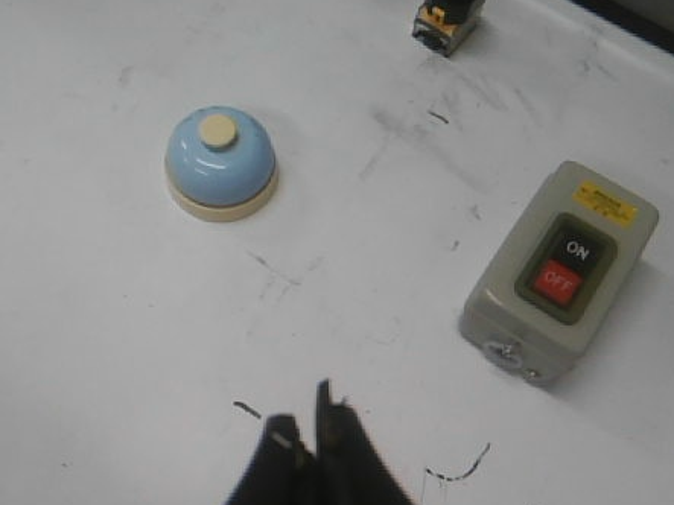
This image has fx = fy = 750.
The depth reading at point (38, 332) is 37.4 centimetres.
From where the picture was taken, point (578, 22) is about 49.9 centimetres away.
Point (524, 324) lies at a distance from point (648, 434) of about 9.6 centimetres.
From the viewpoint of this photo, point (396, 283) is 40.8 centimetres away.
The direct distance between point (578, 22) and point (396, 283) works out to 22.6 centimetres.
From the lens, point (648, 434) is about 38.5 centimetres away.
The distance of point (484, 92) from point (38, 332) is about 29.5 centimetres.
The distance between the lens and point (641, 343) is 40.7 centimetres.
